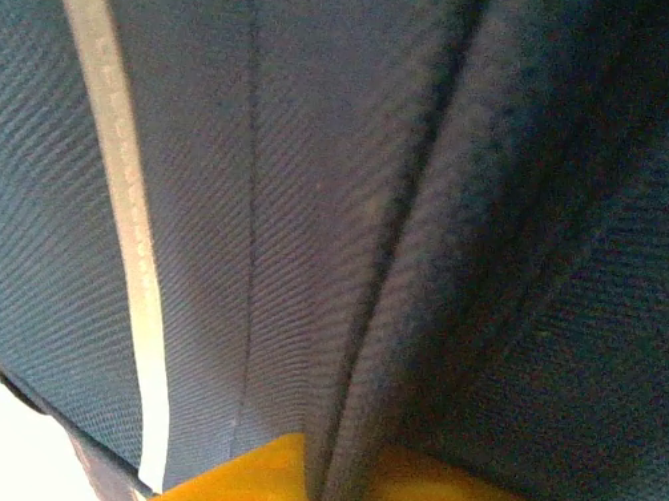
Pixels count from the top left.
Could you estimate how far the point at (249,150) is from the camera? No need to be exact.
7 cm from the camera.
Could you estimate how far the point at (152,289) is from the camera? No need to be exact.
10 cm from the camera.
Could you estimate how far the point at (508,408) is from the camera? No need to be exact.
7 cm from the camera.
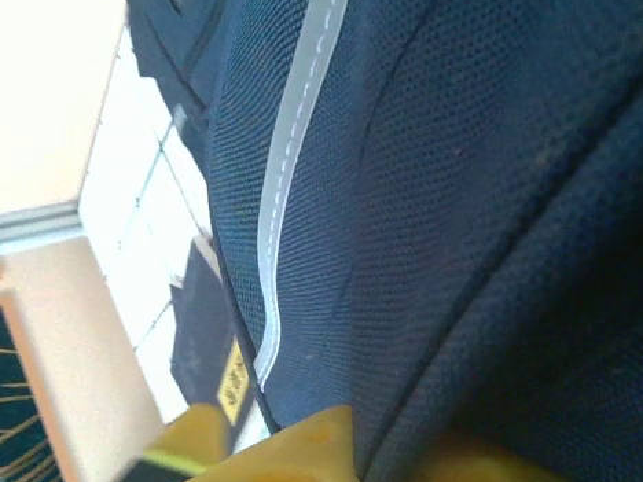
Could you estimate how far the point at (465,453) is from the camera? No need to be exact.
7 cm from the camera.
Could you estimate how far the point at (32,177) is from the camera? No need to be exact.
69 cm from the camera.
Could you estimate how far the point at (73,302) is from the camera? No need to be exact.
76 cm from the camera.
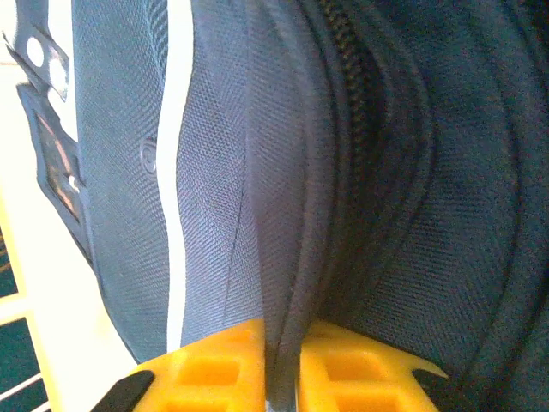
Could you estimate how far the point at (290,293) is from the camera? No need to be exact.
7 cm from the camera.
Could you estimate how far the point at (373,77) is from the camera? No need to be exact.
7 cm from the camera.
Could you estimate how far the point at (31,255) is from the camera? No need to be exact.
60 cm from the camera.
